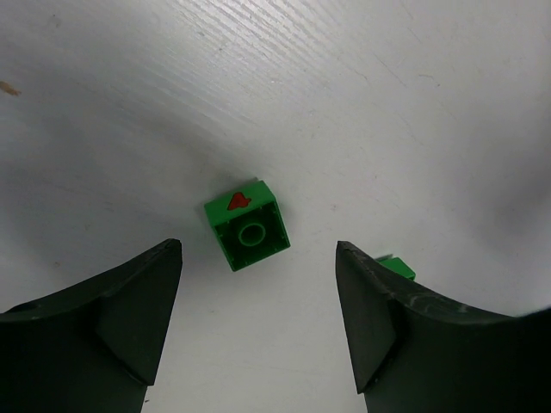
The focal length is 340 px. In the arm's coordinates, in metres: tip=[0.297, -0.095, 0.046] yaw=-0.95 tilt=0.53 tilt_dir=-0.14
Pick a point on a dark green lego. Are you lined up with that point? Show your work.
Dark green lego: pixel (245, 221)
Spot straight below the gripper: (247, 232)
Gap right in the image ≈ 0.000 m
Gap up in the image ≈ 0.006 m
Image right, in the arm's axes = (cos(yaw), sin(yaw)) = (cos(-0.95), sin(-0.95)) = (0.582, -0.813)
Image up, in the arm's axes = (-sin(yaw), cos(yaw)) = (0.813, 0.582)
Move = gap right × image right + gap up × image up = 0.000 × (0.582, -0.813) + 0.006 × (0.813, 0.582) = (0.005, 0.003) m
Target = tip + move = (0.297, -0.095) + (0.005, 0.003) = (0.302, -0.092) m
Length of the move = √(0.005² + 0.003²) = 0.006 m
Lined up (within 0.02 m)? 0.006 < 0.02, so yes
